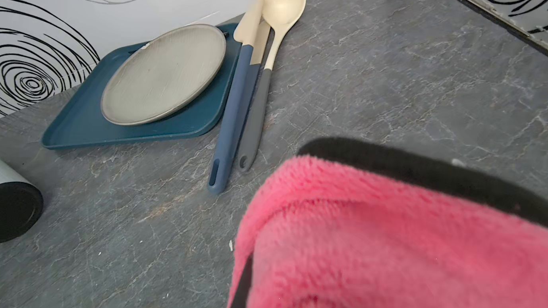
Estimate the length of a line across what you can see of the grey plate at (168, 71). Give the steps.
Real size ≈ 20.0 cm
Edge pixels: (103, 116), (224, 36)
Size in pixels = √((224 − 103)² + (116 − 36)²) = 145 px
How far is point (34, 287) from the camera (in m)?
0.266
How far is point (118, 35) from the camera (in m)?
0.518
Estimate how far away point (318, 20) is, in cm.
40.8
